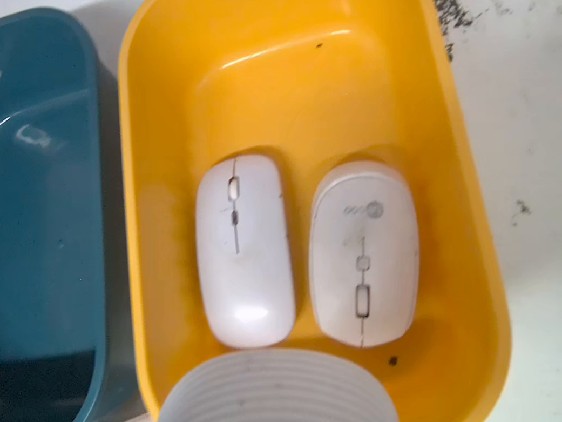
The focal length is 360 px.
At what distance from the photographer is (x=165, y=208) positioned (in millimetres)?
210

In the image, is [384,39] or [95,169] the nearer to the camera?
[95,169]

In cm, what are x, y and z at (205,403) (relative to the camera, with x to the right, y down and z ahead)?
(-1.6, 3.7, 7.2)

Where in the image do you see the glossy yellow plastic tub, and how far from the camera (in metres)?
[294,15], 0.244 metres

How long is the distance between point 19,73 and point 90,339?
18.5 cm

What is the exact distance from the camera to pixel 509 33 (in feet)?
0.780

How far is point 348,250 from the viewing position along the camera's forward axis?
7.60 inches

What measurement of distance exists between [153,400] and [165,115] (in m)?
0.155

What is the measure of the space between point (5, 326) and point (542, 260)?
35.7 cm

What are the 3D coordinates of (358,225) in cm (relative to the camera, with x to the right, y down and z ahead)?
(4.1, 0.8, 19.4)

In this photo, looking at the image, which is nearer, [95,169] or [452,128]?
[452,128]

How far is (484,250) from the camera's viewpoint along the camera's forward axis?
148 millimetres

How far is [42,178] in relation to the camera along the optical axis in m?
0.281

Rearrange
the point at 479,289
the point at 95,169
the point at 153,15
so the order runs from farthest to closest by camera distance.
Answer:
the point at 153,15 → the point at 95,169 → the point at 479,289

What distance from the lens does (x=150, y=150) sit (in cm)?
20.9

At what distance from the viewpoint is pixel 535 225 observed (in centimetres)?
20.7

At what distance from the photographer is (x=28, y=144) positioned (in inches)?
11.45

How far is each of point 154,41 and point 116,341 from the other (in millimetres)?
162
